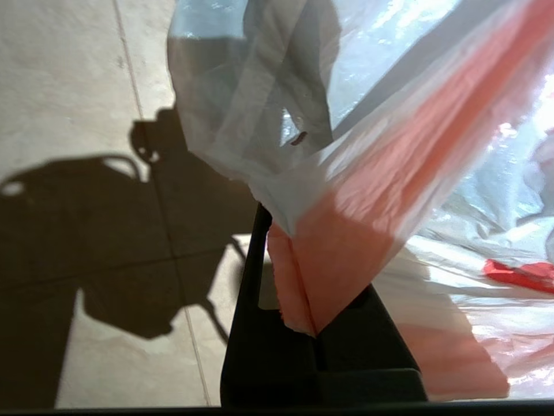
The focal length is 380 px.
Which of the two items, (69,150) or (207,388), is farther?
(207,388)

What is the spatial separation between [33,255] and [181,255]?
149mm

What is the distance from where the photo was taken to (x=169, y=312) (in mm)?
394

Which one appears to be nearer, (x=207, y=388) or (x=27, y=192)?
(x=27, y=192)

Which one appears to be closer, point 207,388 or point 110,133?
point 110,133

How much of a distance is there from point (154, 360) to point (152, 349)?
0.013 meters

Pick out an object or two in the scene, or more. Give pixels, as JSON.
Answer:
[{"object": "new bag", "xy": [349, 174]}]

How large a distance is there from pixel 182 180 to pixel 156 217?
0.150 feet

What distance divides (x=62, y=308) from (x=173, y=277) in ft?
0.397

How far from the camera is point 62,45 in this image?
1.081 ft

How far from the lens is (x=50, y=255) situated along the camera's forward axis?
14.41 inches

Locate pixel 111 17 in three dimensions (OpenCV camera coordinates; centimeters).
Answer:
(-14.9, -17.2, 33.0)

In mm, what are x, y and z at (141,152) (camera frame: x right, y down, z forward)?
(-132, -54, 357)

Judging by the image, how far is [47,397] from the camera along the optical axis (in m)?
0.396

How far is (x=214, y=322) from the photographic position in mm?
402

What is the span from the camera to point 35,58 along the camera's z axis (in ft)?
1.079

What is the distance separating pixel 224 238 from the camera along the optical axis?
38.5 cm

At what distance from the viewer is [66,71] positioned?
0.334 meters
